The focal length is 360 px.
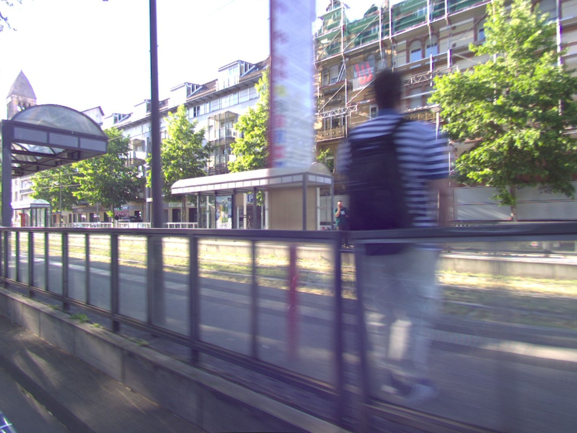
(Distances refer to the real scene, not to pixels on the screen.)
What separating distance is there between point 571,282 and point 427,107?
8251 millimetres

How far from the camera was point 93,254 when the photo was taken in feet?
47.3

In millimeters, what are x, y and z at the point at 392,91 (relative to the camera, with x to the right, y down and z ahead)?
(520, -614, 1863)

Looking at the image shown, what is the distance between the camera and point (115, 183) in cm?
4455

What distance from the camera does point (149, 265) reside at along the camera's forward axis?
1070 cm

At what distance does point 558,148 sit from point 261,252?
1580 cm

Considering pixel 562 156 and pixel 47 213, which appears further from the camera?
pixel 47 213

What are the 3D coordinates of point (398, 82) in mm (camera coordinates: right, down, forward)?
(530, -631, 1791)

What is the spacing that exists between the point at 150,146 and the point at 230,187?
1231 cm

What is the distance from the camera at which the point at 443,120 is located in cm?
172

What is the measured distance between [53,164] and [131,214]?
148 feet

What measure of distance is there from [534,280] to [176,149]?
31.7 meters

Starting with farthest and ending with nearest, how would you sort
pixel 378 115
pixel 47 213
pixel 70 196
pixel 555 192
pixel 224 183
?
pixel 70 196, pixel 47 213, pixel 555 192, pixel 224 183, pixel 378 115

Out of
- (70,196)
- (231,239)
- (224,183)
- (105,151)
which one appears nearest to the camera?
(105,151)

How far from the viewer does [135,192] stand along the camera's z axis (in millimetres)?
45449

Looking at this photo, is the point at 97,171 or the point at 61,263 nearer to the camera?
the point at 61,263

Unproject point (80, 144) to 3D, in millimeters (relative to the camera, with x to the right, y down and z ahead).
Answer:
(-4043, -1350, 6679)

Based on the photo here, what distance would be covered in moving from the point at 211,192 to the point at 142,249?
14.7ft

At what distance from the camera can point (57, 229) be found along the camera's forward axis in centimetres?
391

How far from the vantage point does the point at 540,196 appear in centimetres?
2089

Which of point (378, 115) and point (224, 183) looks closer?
point (378, 115)

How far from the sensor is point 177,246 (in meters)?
16.6

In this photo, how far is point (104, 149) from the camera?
707 cm
